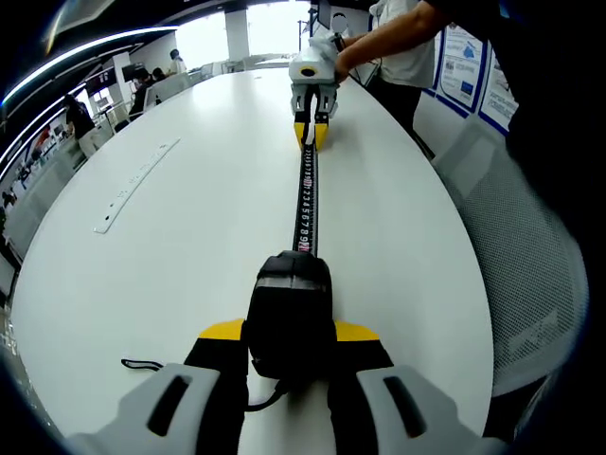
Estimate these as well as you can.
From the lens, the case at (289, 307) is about 8.7 cm away.
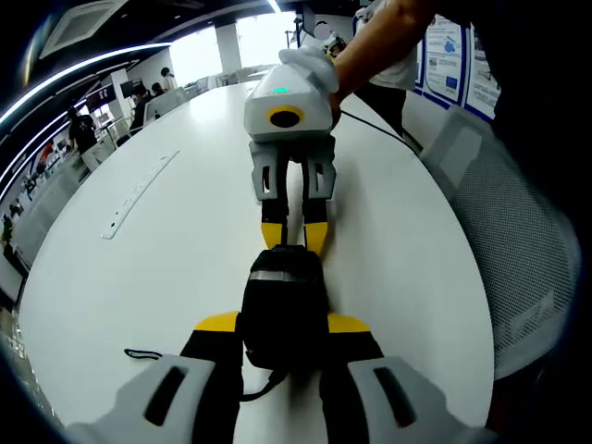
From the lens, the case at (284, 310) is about 9.0 cm away.
